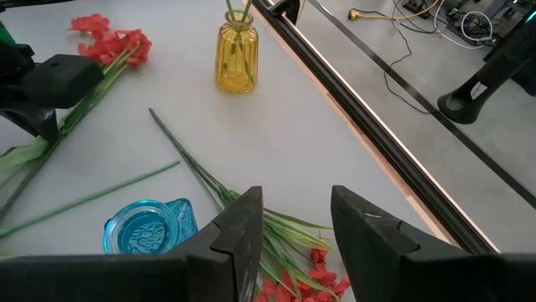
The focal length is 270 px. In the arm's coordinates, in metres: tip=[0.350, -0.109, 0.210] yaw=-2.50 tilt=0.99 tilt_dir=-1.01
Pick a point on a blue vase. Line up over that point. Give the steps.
Blue vase: at (149, 224)
Spot straight below the gripper: (257, 293)
Gap right in the image ≈ -0.083 m
Gap up in the image ≈ 0.019 m
Image right, in the arm's axes = (cos(yaw), sin(yaw)) = (cos(-2.50), sin(-2.50)) = (-0.801, -0.598)
Image up, in the arm's axes = (-sin(yaw), cos(yaw)) = (0.598, -0.801)
Move = gap right × image right + gap up × image up = -0.083 × (-0.801, -0.598) + 0.019 × (0.598, -0.801) = (0.078, 0.034) m
Goal = tip + move = (0.350, -0.109) + (0.078, 0.034) = (0.428, -0.075) m
Distance to move = √(0.078² + 0.034²) = 0.085 m
Already lined up (within 0.02 m)? 0.085 ≥ 0.02, so no
